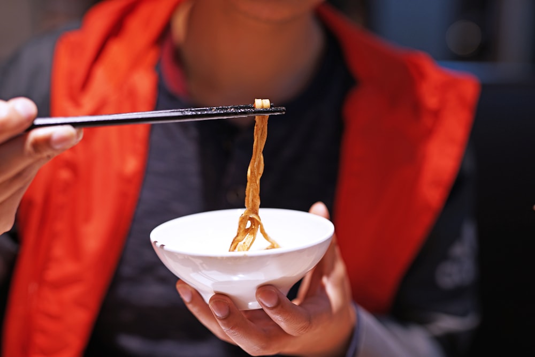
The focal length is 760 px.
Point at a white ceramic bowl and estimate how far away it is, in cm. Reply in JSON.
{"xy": [248, 267], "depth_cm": 44.8}
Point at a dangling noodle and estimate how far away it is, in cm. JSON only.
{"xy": [254, 189], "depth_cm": 53.4}
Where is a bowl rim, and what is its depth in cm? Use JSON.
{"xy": [245, 253], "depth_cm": 44.1}
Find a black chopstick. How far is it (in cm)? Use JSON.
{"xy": [158, 117], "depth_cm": 46.2}
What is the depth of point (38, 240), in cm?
71.0
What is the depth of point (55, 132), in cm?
44.5
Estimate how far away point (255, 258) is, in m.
0.44
